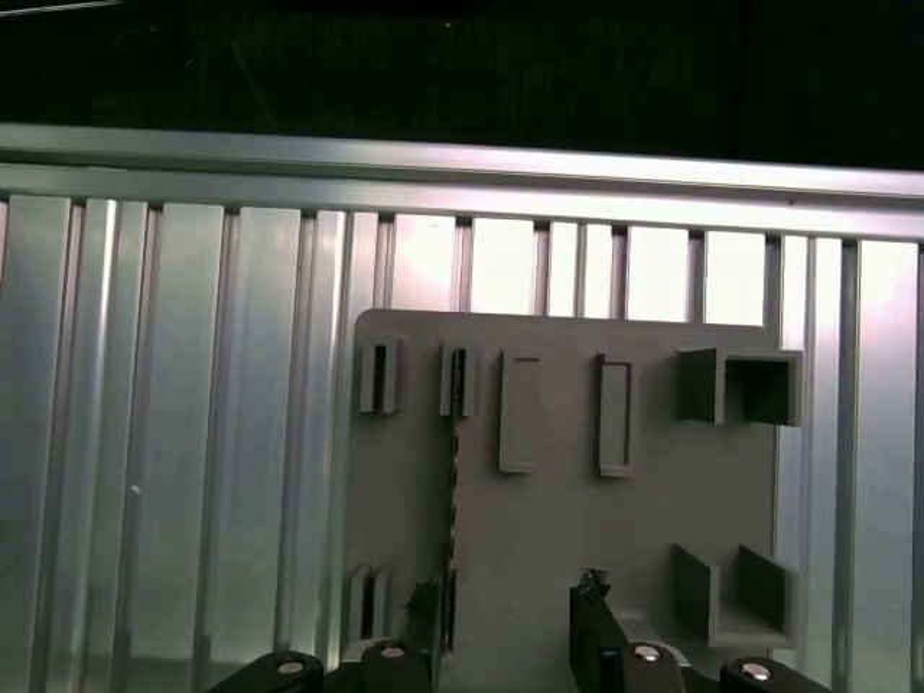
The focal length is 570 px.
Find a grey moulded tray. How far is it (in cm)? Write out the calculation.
Pixel: (614, 451)
Edges: (348, 497), (771, 514)
Size in the image = √((771 − 348)² + (514 − 497)²) = 423 px
Physical size ≈ 20.8 cm
Distance = focal length × physical size ÷ size in the image = 570 × 20.8 ÷ 423 = 28.0 cm
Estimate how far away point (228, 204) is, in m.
0.291
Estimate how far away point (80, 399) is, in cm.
28.5
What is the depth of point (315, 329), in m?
0.288
